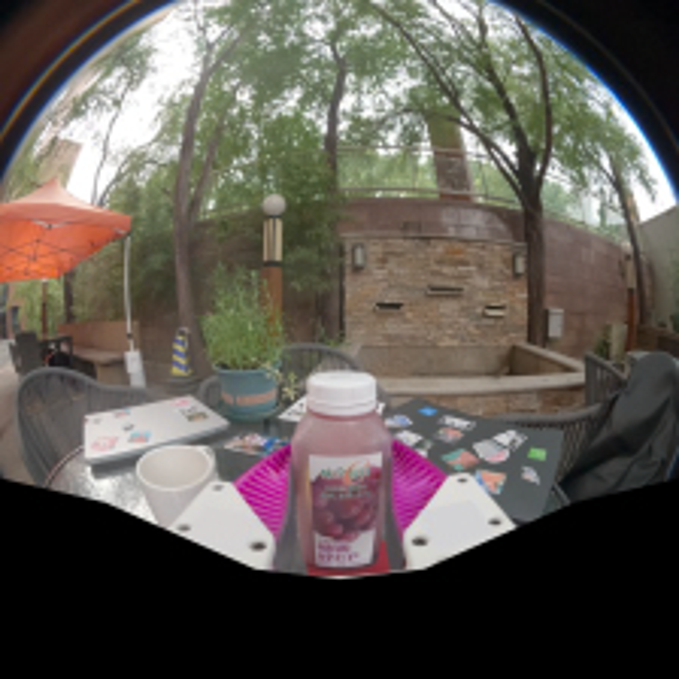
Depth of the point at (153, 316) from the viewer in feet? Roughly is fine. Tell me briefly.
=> About 10 feet from the camera.
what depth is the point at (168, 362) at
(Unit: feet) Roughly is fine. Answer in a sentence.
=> I'd say 10 feet.
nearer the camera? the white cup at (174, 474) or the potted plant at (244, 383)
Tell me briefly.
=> the white cup
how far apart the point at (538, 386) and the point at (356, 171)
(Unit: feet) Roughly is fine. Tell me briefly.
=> ~10 feet
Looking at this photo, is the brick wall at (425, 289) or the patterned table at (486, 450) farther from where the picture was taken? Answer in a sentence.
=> It's the brick wall.
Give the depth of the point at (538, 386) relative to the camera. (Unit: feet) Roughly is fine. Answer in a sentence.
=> It's roughly 5 feet from the lens.
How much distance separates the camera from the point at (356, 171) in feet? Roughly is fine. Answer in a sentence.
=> It's roughly 9 feet from the lens.
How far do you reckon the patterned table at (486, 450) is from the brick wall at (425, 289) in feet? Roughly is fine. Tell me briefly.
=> Best guess: 10 feet.
